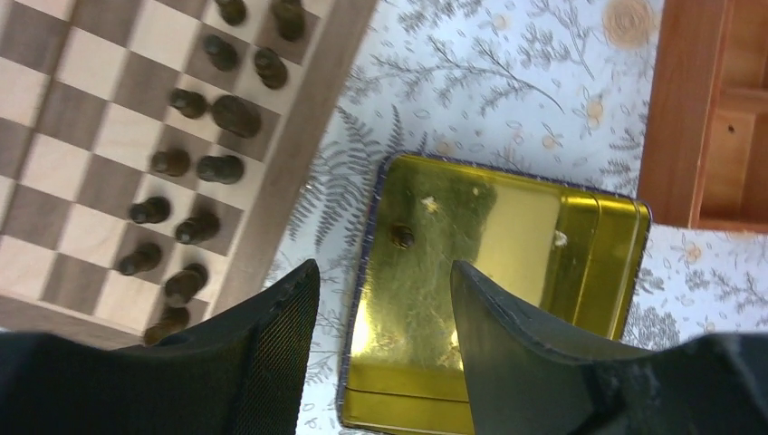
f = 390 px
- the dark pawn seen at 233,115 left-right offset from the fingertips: left 3 in
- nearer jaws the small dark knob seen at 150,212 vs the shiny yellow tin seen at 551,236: the small dark knob
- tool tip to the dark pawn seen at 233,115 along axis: 3 in
